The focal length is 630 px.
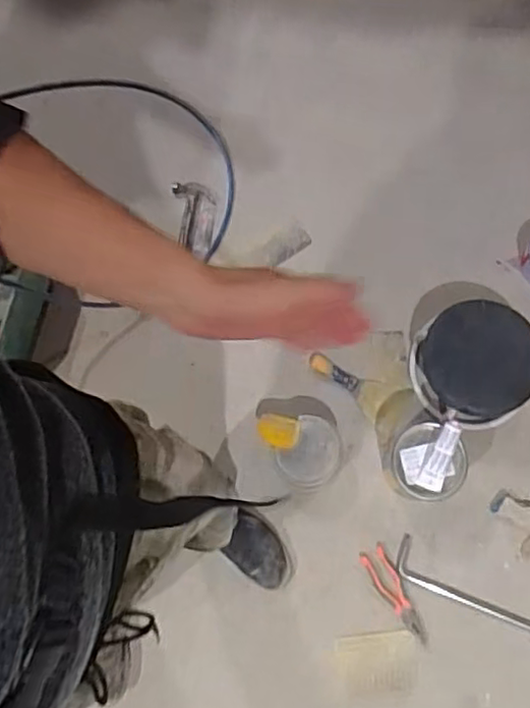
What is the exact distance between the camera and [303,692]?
1305mm

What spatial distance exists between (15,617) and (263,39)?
5.504ft

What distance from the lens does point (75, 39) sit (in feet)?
5.213

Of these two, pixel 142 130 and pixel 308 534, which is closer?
pixel 308 534

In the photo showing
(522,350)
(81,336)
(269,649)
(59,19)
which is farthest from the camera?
(59,19)

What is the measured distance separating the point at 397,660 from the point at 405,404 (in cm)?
50.8

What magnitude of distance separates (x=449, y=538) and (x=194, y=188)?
3.189ft

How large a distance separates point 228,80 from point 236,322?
1265mm

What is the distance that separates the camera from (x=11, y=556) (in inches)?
14.50

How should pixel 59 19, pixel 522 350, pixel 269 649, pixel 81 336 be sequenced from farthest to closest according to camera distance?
pixel 59 19 > pixel 81 336 > pixel 269 649 > pixel 522 350

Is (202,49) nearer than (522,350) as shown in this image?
No

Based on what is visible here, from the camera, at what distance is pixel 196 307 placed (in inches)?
18.04

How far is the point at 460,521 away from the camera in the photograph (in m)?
1.330

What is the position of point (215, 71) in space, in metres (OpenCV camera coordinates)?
(-0.121, -0.701, 1.548)

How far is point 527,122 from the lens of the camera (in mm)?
1507

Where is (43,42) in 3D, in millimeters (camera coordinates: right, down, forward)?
(-544, -775, 1591)

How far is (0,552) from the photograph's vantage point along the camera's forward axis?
365 mm

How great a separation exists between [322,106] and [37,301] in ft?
2.867

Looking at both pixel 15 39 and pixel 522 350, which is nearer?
pixel 522 350

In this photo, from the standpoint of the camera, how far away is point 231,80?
5.097 feet

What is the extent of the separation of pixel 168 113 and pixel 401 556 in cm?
114.8

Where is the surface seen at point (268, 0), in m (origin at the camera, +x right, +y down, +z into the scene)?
(0.009, -0.968, 1.676)

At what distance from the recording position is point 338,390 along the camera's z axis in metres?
1.395
